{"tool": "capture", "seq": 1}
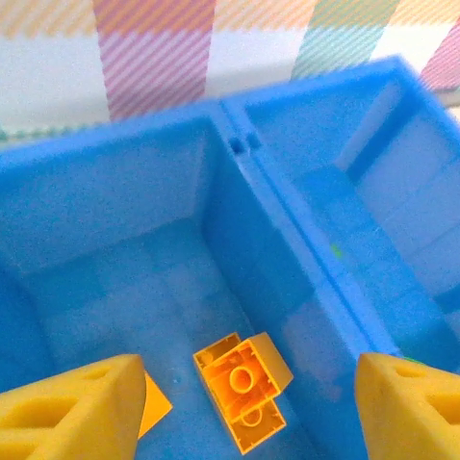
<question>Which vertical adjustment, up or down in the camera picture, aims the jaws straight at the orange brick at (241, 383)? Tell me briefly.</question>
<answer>Needs to go down.</answer>
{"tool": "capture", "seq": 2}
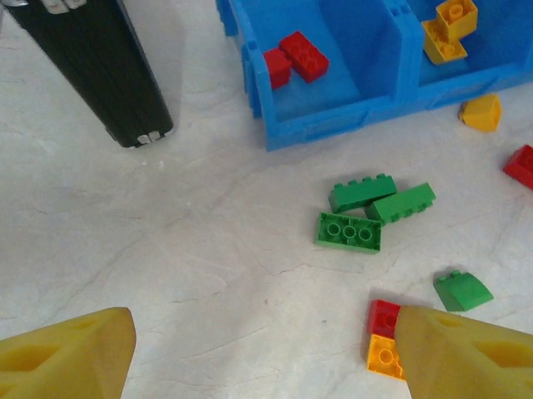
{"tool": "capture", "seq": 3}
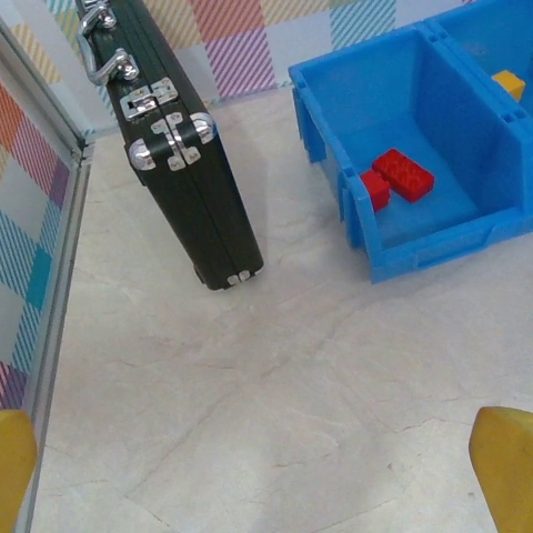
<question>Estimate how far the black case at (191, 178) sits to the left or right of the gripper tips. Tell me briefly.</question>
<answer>Close to 4.2 cm left.</answer>
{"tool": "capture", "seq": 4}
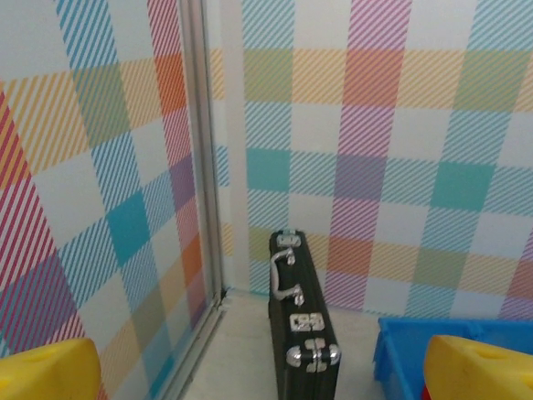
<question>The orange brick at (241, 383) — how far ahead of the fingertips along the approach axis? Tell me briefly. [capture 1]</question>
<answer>Looks like 7.8 cm.</answer>
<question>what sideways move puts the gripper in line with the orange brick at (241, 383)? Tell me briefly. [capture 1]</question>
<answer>Something like 0.4 cm left.</answer>
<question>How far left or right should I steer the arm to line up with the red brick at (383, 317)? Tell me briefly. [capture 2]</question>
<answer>Looks like 11.4 cm right.</answer>
